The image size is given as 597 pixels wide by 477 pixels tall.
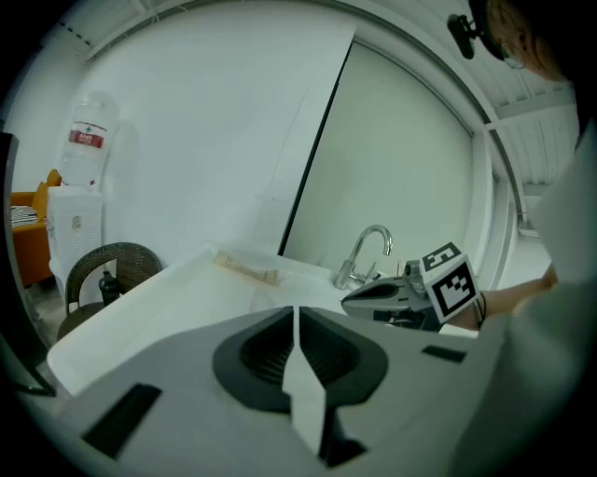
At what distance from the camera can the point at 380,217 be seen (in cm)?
70.4

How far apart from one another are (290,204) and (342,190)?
322 mm

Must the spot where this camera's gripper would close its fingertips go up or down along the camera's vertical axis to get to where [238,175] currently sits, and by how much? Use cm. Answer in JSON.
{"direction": "up", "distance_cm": 27.3}

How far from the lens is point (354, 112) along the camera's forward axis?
59.2 cm

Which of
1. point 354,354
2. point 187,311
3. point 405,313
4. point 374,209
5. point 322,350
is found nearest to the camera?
point 354,354

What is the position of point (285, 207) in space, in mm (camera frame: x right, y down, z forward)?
(-45, -108, 482)

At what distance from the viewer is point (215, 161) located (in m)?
0.428

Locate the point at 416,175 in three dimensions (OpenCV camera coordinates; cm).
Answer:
(74.6, -39.9, 69.5)

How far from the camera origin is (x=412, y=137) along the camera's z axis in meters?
0.651

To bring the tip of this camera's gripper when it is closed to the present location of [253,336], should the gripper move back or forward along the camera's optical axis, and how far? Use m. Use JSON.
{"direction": "back", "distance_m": 0.049}

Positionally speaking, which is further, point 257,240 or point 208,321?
point 257,240

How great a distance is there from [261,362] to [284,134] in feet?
1.906

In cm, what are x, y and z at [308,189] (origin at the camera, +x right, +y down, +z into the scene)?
(4.4, -22.8, 63.4)

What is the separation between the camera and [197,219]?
455 mm

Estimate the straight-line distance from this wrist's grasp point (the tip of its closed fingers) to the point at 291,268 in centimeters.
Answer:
40.4

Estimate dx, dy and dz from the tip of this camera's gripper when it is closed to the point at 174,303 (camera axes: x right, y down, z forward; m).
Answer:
(-0.229, 0.063, 0.080)

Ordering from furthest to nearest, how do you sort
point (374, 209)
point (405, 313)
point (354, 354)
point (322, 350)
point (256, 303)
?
point (374, 209) > point (256, 303) > point (405, 313) > point (322, 350) > point (354, 354)

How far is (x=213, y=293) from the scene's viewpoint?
0.904ft

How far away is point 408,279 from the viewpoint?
176 millimetres

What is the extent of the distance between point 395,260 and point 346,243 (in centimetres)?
37.1

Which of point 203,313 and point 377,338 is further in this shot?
point 203,313

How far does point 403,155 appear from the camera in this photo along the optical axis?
2.175 ft

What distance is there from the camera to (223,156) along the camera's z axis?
1.404 ft

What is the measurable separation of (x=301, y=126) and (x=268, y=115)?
0.432 ft

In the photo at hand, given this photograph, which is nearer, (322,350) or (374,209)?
(322,350)

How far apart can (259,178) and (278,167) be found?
0.076 meters

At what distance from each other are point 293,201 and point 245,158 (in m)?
0.229
